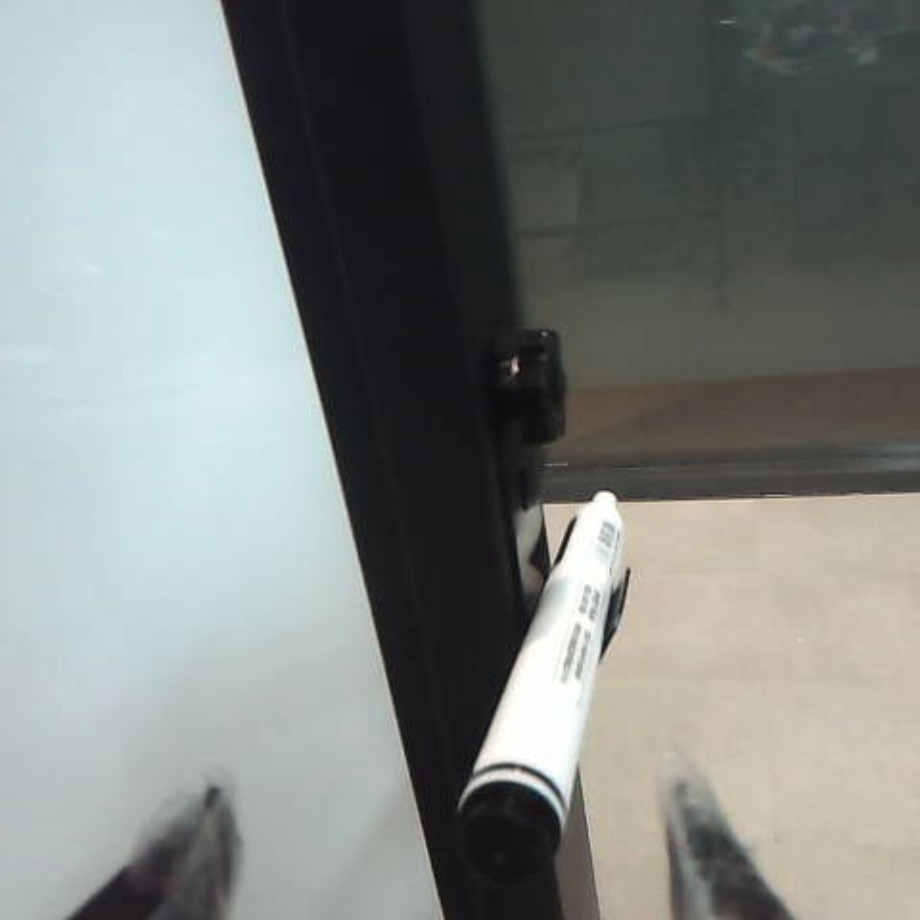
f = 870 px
Input: For alignment with the pen at (552, 677), what lateral step should the arm take in cm? Positive means right.
Output: +1.2
Input: How far is it, along the gripper's heading, from the fingertips to the pen at (552, 677) in cm?
Output: 4.6
